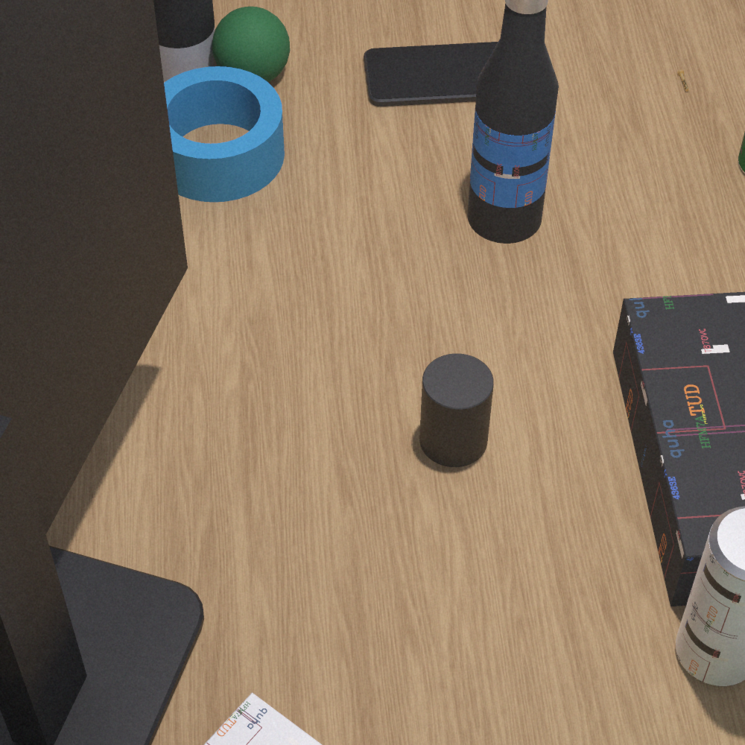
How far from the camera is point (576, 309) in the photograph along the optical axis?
46.94 inches

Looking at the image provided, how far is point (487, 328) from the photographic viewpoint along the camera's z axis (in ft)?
3.870

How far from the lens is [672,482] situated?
3.334ft

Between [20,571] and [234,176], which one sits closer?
[20,571]

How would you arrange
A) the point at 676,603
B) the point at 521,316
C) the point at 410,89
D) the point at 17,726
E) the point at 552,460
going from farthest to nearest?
the point at 410,89 → the point at 521,316 → the point at 552,460 → the point at 676,603 → the point at 17,726

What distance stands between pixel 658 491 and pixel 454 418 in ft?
0.477

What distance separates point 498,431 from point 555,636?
0.553 ft

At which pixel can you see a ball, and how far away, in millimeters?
(252, 42), 1301 millimeters

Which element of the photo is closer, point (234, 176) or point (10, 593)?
point (10, 593)

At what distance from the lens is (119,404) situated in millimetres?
1133

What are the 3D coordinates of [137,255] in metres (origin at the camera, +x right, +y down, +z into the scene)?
(-0.146, -0.073, 0.965)

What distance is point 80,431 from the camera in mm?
945

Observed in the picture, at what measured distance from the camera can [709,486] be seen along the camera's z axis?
3.327ft

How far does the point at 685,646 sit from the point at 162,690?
0.331 metres

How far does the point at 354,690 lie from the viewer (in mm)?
990

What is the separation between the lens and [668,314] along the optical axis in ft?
3.633

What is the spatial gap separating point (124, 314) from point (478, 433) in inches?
10.42

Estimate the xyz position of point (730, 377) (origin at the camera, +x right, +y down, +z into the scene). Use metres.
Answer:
(0.246, 0.003, 1.072)
